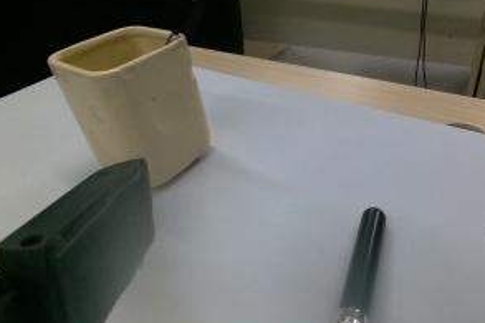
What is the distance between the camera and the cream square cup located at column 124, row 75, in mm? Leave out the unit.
239
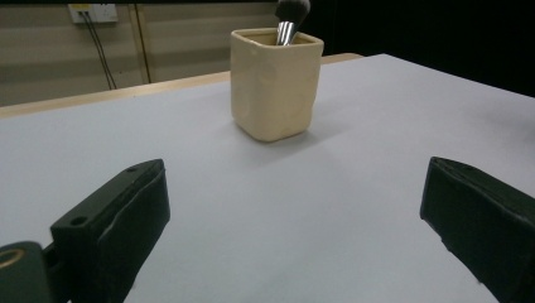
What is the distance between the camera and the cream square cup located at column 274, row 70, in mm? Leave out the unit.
262
